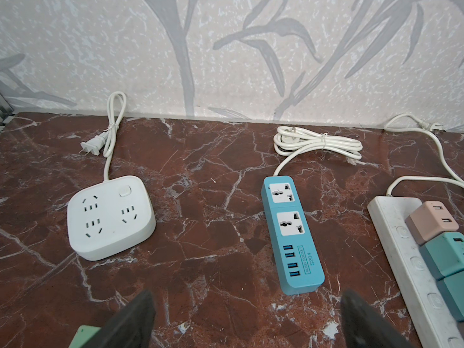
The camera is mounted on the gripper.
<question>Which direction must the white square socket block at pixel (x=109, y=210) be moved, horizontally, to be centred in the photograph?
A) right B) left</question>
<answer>A</answer>
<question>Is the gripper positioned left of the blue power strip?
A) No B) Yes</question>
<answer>B</answer>
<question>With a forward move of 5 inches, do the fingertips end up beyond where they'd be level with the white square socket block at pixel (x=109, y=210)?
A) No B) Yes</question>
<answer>A</answer>
